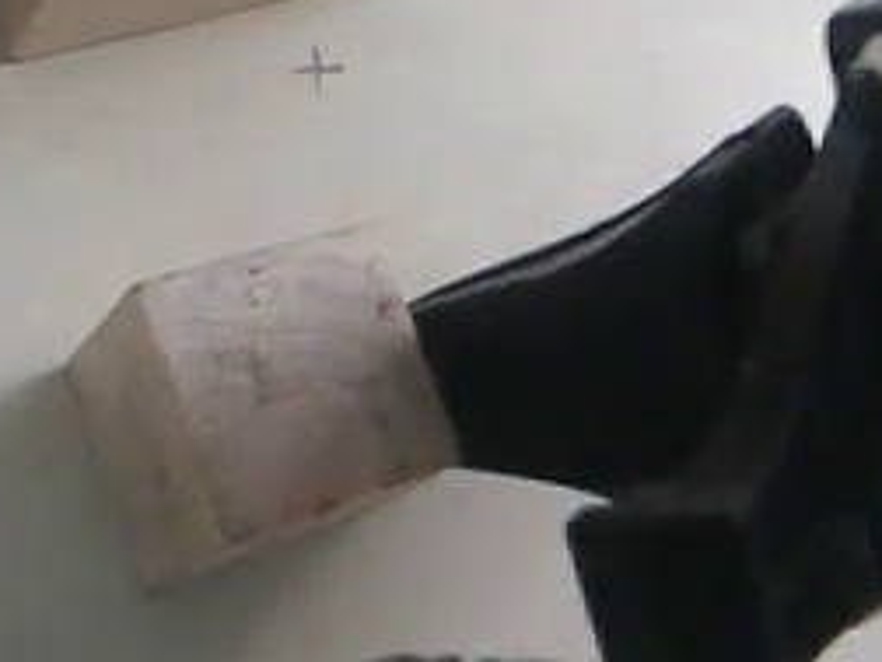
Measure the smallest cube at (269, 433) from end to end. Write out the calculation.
Actual size ≈ 3.9 cm
Edge pixels: (207, 267), (305, 529)
Size in pixels = √((305 - 207)² + (529 - 267)²) = 280 px
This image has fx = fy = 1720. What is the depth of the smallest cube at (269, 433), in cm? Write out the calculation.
Depth = focal length × actual size / size in pixels = 1720 × 3.9 / 280 = 24.0 cm
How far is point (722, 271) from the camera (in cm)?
23.3
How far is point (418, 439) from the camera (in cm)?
24.4
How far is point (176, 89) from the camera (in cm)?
29.4
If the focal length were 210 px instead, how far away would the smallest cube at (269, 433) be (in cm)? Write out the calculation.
Depth = focal length × actual size / size in pixels = 210 × 3.9 / 280 = 2.9 cm
